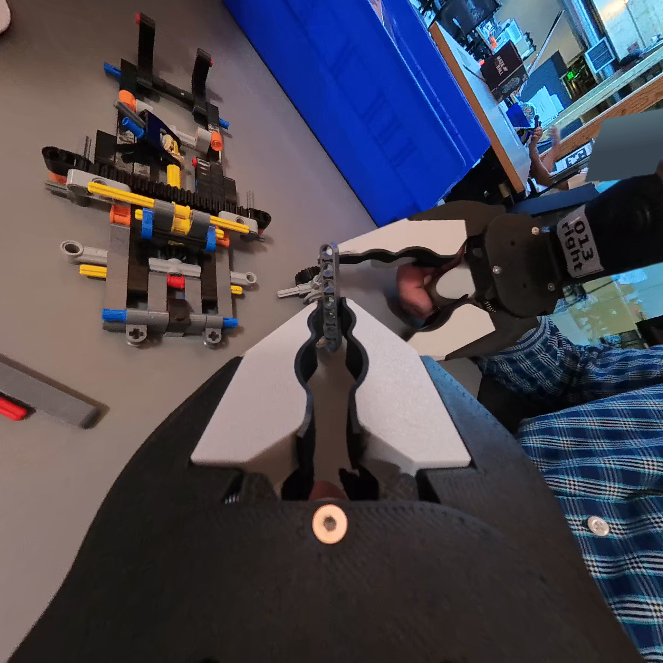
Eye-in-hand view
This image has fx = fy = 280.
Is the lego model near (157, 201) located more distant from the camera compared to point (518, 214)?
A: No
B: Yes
A
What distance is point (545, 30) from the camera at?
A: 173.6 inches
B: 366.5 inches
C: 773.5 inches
A
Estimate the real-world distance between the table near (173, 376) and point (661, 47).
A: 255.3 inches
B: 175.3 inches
A
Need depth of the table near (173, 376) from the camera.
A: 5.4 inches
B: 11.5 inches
A
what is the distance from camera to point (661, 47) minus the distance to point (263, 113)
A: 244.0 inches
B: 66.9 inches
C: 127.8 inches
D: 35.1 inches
C
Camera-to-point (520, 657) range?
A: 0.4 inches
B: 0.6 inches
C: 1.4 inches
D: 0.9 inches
C
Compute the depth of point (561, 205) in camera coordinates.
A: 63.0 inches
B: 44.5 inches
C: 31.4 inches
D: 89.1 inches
A
